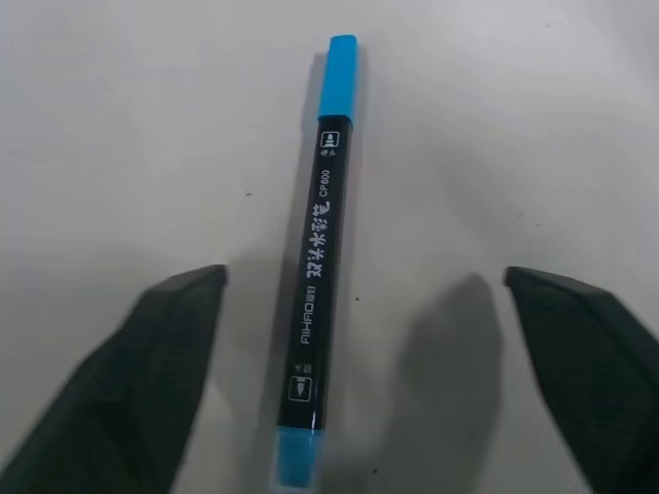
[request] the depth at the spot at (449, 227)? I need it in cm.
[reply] 11.3 centimetres.
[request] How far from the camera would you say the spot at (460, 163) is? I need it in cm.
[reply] 12.2 centimetres.
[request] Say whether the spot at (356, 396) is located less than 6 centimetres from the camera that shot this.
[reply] No.
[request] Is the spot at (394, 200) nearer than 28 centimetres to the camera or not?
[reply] Yes.
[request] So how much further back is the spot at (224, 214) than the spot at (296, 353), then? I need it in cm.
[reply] 2.5 centimetres.
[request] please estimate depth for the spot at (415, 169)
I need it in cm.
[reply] 12.0 centimetres.
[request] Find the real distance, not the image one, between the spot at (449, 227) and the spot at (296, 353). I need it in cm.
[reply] 5.5 centimetres.
